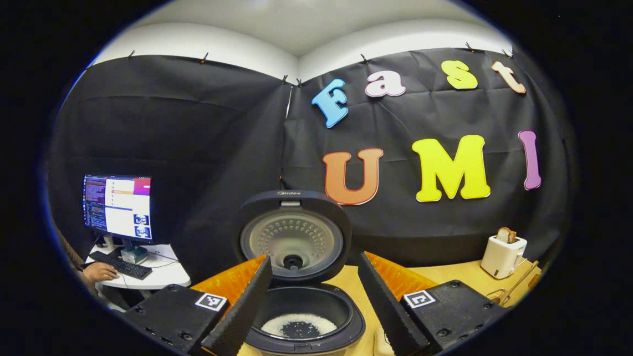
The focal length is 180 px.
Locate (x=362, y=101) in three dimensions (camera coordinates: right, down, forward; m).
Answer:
(0.243, -0.466, 0.835)

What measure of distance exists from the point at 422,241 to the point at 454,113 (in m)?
0.623

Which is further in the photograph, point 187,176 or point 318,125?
point 318,125

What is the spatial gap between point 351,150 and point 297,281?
69.1 centimetres

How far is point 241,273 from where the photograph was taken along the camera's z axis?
0.337 ft

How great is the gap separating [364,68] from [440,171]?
791 millimetres

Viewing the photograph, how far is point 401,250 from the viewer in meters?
0.630

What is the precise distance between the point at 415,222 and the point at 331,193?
16.54 inches

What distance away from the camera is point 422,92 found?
2.023ft

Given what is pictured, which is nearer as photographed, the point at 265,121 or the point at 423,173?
the point at 423,173

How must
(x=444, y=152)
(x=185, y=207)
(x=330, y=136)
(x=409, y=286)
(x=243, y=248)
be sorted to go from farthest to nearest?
(x=330, y=136) > (x=185, y=207) > (x=444, y=152) > (x=243, y=248) > (x=409, y=286)

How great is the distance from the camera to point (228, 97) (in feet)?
2.690

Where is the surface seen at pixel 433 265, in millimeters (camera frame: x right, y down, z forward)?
(523, 435, 561)

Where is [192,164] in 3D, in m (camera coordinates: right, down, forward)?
(-0.612, -0.081, 0.713)

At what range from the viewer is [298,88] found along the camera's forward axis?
1.158 metres

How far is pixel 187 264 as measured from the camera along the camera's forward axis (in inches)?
24.89

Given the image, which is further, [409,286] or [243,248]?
[243,248]

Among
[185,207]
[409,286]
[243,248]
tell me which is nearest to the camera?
[409,286]

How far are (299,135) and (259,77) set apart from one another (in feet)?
1.877

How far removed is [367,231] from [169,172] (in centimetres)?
97.8

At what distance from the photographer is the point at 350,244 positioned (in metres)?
0.297

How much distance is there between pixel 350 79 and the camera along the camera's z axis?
2.942 feet

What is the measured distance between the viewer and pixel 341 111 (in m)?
0.906
